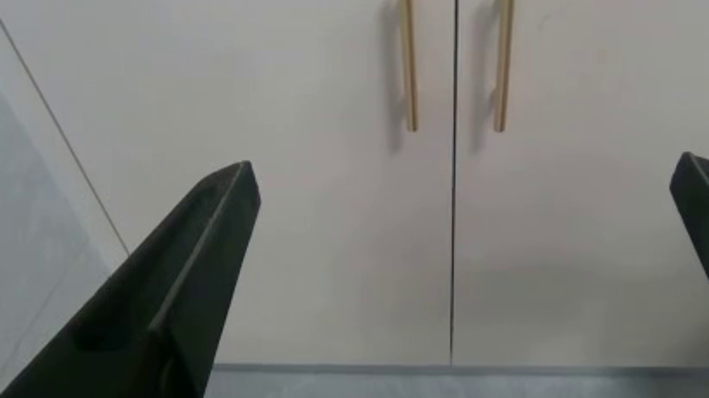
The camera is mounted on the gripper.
What's the distance from my viewpoint to the point at (30, 202)?
Answer: Approximately 0.581 m
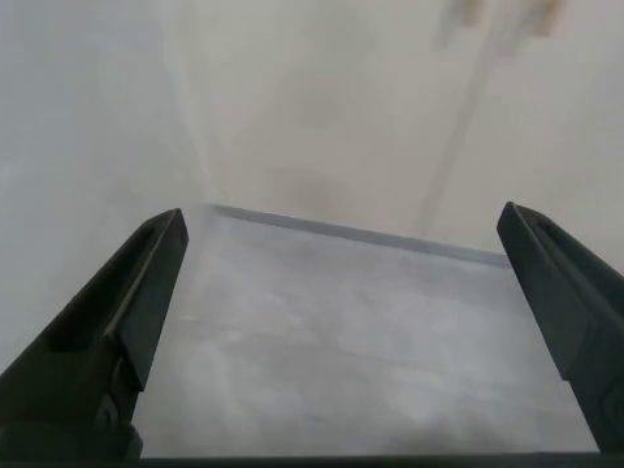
What's the distance from my viewpoint to the point at (276, 297)?
Answer: Approximately 0.885 m
